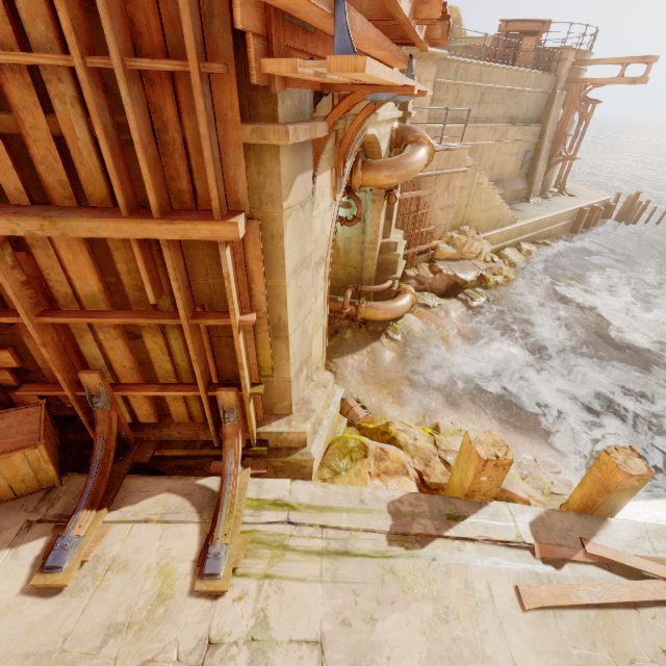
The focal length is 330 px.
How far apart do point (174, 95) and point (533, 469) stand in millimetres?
7888

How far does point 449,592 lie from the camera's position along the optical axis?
3.28 meters

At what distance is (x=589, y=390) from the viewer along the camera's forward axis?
31.5 ft

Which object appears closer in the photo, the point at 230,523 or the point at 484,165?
the point at 230,523

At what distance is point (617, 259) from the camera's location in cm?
1911

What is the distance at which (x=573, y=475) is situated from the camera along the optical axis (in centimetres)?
673

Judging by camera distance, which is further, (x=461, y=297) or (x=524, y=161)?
(x=524, y=161)

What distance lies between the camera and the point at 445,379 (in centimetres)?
893

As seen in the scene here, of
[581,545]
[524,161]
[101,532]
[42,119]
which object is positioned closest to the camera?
[42,119]

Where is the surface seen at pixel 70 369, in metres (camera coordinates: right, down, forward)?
(-2.57, 0.36, 3.26)

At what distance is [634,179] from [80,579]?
60.8 m

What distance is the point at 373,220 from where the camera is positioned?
26.9 feet

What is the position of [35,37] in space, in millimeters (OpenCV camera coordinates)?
(-1749, -1736, 1960)

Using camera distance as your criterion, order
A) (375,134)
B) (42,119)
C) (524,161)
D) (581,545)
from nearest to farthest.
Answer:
(42,119) → (581,545) → (375,134) → (524,161)

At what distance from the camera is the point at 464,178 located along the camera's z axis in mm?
11750

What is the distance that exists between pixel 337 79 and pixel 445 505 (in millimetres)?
4436

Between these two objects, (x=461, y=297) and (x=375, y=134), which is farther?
(x=461, y=297)

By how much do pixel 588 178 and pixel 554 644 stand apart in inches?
2121

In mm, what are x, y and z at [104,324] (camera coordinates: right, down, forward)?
(-2126, -82, 3100)

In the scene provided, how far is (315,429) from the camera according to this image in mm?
4246

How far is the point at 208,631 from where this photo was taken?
269 centimetres

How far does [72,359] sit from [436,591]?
427 centimetres

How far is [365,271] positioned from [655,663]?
7.87 meters
